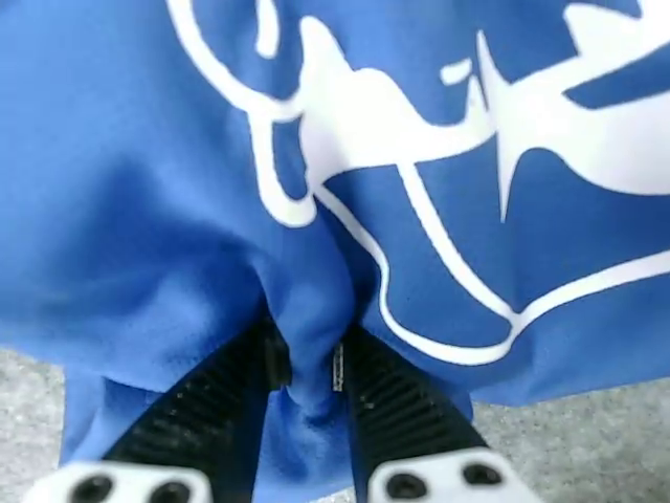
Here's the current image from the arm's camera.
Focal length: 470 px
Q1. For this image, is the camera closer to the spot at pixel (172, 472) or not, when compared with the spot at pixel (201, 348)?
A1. Yep

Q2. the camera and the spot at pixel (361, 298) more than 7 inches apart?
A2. Nope

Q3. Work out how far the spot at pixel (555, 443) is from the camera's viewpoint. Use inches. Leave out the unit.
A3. 5.3

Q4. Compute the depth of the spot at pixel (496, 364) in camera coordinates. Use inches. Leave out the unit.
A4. 4.7

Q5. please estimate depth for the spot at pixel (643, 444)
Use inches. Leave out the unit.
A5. 5.2

